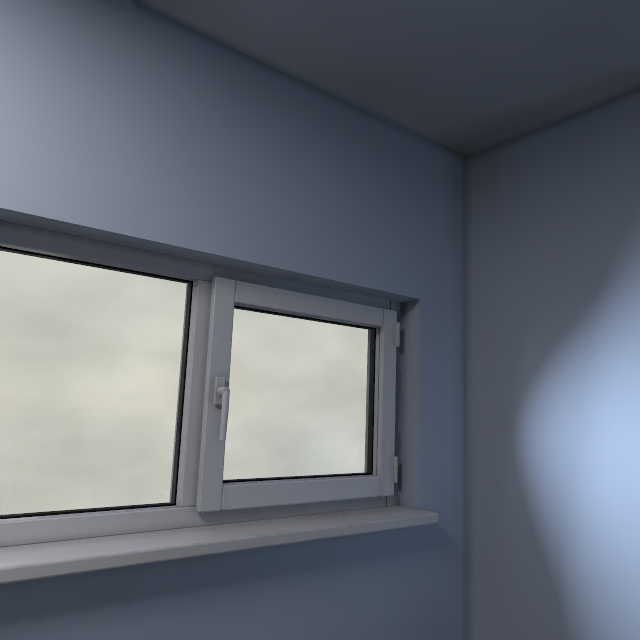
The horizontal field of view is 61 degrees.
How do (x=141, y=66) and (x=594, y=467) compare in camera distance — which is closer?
(x=141, y=66)

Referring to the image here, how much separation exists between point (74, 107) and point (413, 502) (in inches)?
56.15

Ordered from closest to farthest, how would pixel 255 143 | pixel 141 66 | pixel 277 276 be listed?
pixel 141 66 → pixel 255 143 → pixel 277 276

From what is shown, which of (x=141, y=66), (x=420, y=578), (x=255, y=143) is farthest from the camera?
(x=420, y=578)

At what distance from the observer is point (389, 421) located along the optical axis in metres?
1.75

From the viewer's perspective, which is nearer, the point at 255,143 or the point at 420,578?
the point at 255,143

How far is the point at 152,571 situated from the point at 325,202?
3.451 feet

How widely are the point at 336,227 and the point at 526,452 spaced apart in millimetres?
907

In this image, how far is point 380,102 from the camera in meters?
1.69

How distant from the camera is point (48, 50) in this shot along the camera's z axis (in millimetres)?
1171

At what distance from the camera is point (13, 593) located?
3.383 feet

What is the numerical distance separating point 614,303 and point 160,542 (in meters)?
1.34

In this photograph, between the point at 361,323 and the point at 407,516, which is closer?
the point at 407,516

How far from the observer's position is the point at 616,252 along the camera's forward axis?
155.1cm

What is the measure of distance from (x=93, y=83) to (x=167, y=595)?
1.15 m

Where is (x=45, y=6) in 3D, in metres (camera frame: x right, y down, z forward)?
(-0.591, -0.675, 1.177)

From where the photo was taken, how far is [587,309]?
62.87 inches

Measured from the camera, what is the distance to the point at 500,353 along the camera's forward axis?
1812 millimetres

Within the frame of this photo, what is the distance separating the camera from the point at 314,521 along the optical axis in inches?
57.98

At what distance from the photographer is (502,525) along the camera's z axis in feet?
5.66

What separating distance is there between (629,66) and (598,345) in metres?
0.76

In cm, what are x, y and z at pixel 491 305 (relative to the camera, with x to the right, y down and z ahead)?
(58.5, -4.9, 186.4)

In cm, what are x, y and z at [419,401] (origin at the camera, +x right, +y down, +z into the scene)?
(31.9, 26.1, 175.3)
